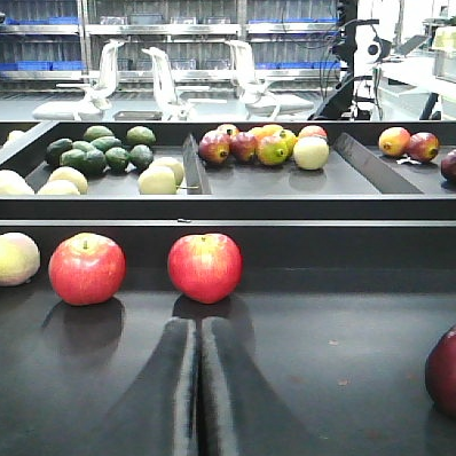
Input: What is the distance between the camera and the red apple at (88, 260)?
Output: 71.5 centimeters.
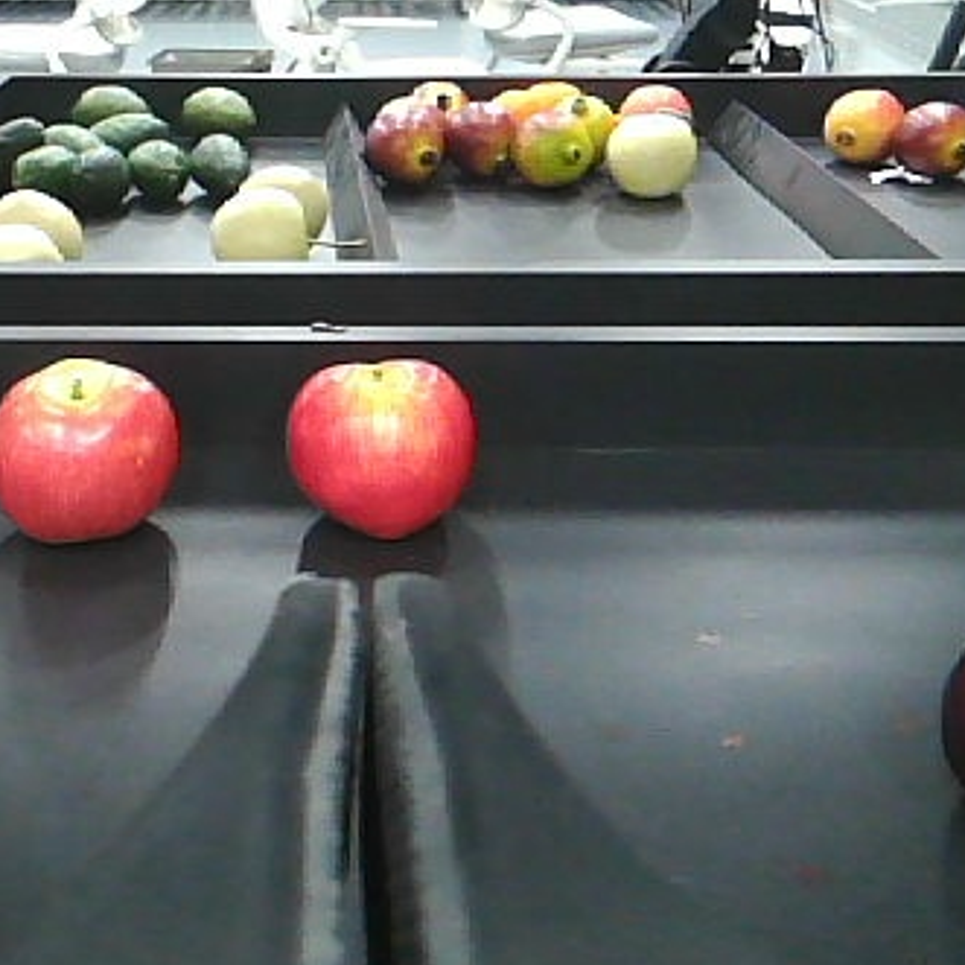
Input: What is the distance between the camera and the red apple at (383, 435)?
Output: 72.1 centimeters.
